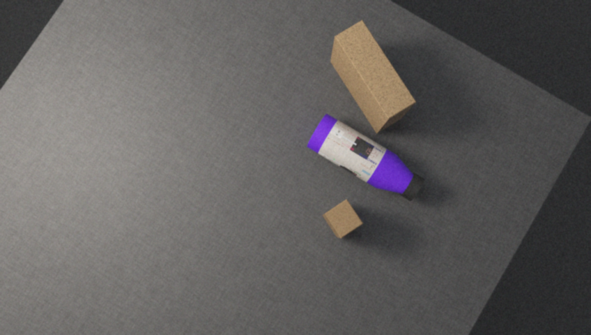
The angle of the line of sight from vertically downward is 7°.
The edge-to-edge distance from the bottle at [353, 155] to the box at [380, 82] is 1.5 centimetres.
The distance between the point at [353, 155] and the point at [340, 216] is 7.4 centimetres.
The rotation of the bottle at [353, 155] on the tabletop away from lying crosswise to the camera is 31°.
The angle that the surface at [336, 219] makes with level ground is 0°.
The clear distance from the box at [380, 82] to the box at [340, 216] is 9.1 centimetres.
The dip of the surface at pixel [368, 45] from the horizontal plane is 0°.
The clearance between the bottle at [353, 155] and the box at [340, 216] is 3.2 centimetres.
